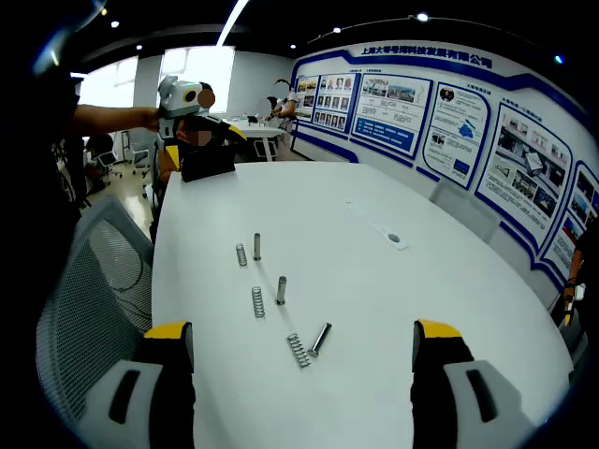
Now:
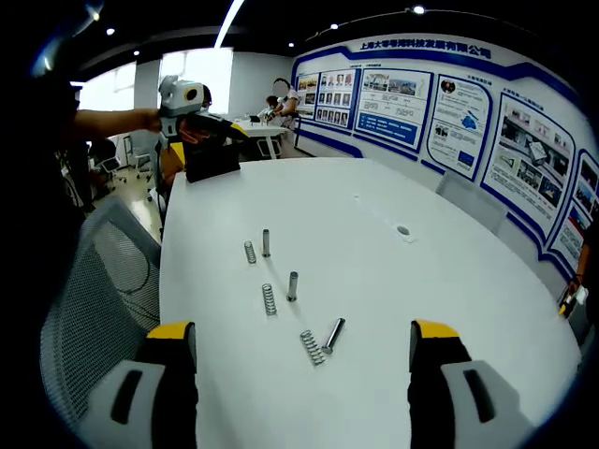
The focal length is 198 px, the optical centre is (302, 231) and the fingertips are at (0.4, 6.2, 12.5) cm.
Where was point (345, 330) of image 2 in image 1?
[332, 334]
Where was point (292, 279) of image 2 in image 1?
[281, 283]
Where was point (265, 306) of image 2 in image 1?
[254, 308]
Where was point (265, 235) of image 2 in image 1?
[256, 238]
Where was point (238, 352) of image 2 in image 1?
[228, 352]
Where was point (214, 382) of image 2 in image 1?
[207, 381]
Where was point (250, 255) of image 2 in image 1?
[241, 258]
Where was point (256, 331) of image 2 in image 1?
[246, 333]
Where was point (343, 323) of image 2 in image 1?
[330, 327]
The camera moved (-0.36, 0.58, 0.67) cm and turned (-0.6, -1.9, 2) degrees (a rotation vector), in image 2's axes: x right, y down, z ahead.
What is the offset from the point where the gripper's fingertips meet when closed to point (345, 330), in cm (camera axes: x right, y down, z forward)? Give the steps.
Match in image 1: (332, 334)
Lens distortion: too large to triangulate
Depth ≈ 26.1 cm
Right of the camera ≈ 6.4 cm
Down from the camera ≈ 14.6 cm
From the fingertips = (right, down, depth) - fingertips = (6.4, 14.6, 26.1) - (0.4, 6.2, 12.5) = (6.0, 8.4, 13.6) cm
Between the fingers? no
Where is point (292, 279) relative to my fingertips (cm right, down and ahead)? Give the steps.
Match in image 1: (281, 283)
Lens distortion: small
Without the rotation = (281, 283) rotated by (0.6, 1.9, -2) degrees = (289, 281)
Shift in x = 289 - 292 = -3 px, too small to triangulate
Depth ≈ 26.8 cm
Right of the camera = (x - centre x) × depth / focal length = (292 - 302) × 26.8 / 198 = -1.4 cm
Down from the camera = (y - centre y) × depth / focal length = (279 - 231) × 26.8 / 198 = 6.5 cm
From the fingertips = (right, down, depth) - fingertips = (-1.4, 6.5, 26.8) - (0.4, 6.2, 12.5) = (-1.8, 0.3, 14.3) cm
Between the fingers? no
